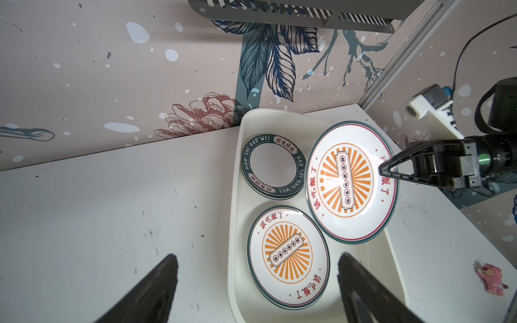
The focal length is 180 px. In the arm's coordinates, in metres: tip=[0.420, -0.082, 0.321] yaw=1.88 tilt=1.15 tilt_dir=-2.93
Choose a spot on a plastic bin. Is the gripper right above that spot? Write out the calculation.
Plastic bin: at (233, 223)
Going straight down, the gripper lands at: (219, 300)
Gap right in the picture ≈ 0.007 m
Gap up in the picture ≈ 0.095 m
Picture right, in the arm's axes = (cos(yaw), sin(yaw)) = (cos(1.88), sin(1.88)) = (-0.304, 0.953)
Picture up, in the arm's axes = (-sin(yaw), cos(yaw)) = (-0.953, -0.304)
Move = gap right × picture right + gap up × picture up = 0.007 × (-0.304, 0.953) + 0.095 × (-0.953, -0.304) = (-0.093, -0.022) m
New position = tip + move = (0.420, -0.082) + (-0.093, -0.022) = (0.327, -0.104) m
Distance to move = √((-0.093)² + (-0.022)²) = 0.096 m
Lined up (within 0.02 m)? 0.096 ≥ 0.02, so no
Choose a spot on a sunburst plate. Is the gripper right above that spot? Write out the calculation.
Sunburst plate: at (352, 182)
Going straight down, the gripper lands at: (219, 300)
Gap right in the picture ≈ 0.190 m
Gap up in the picture ≈ 0.140 m
Picture right, in the arm's axes = (cos(yaw), sin(yaw)) = (cos(1.88), sin(1.88)) = (-0.304, 0.953)
Picture up, in the arm's axes = (-sin(yaw), cos(yaw)) = (-0.953, -0.304)
Move = gap right × picture right + gap up × picture up = 0.190 × (-0.304, 0.953) + 0.140 × (-0.953, -0.304) = (-0.191, 0.139) m
New position = tip + move = (0.420, -0.082) + (-0.191, 0.139) = (0.229, 0.057) m
Distance to move = √((-0.191)² + 0.139²) = 0.236 m
Lined up (within 0.02 m)? 0.236 ≥ 0.02, so no
